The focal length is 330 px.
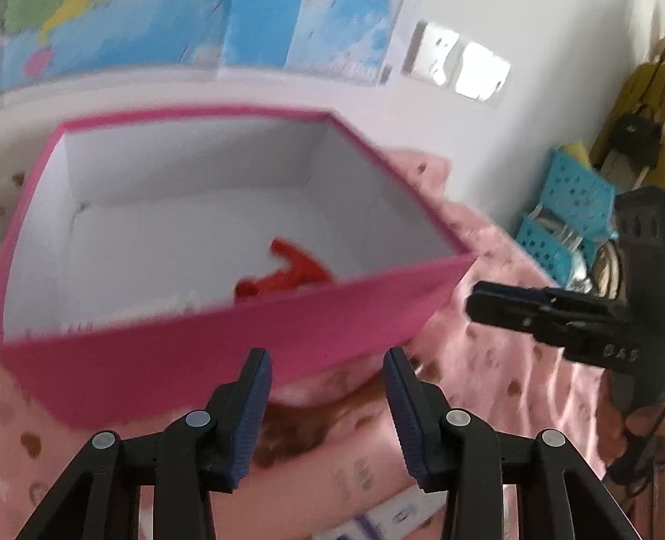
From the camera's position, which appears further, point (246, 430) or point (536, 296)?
point (536, 296)

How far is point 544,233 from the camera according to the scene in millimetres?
776

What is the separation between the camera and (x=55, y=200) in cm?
20.2

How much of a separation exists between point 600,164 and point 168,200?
1.354m

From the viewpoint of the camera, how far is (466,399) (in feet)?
0.814

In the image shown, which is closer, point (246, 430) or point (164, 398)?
point (246, 430)

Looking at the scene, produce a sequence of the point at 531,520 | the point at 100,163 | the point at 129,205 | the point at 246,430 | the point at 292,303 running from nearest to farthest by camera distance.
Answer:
the point at 531,520, the point at 246,430, the point at 292,303, the point at 100,163, the point at 129,205

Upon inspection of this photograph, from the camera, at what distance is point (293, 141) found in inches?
13.78

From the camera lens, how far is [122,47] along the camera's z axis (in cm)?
21.4

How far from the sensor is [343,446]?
0.174 m

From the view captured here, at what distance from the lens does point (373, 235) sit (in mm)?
313

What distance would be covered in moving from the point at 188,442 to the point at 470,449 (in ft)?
0.221

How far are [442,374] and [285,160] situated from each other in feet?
0.931

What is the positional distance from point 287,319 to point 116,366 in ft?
0.285

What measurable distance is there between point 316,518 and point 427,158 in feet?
1.668

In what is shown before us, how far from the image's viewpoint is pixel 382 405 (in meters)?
0.229

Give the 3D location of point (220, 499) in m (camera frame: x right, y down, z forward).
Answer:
(-0.058, 0.118, 0.132)

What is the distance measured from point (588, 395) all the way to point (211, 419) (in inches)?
15.80

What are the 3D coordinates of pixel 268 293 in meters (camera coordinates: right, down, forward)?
(-0.049, 0.018, 0.248)

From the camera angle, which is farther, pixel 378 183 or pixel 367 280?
pixel 378 183

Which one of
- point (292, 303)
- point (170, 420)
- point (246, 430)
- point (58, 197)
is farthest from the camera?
point (58, 197)

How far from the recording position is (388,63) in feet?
1.212

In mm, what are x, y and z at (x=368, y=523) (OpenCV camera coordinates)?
(22, 149, 151)
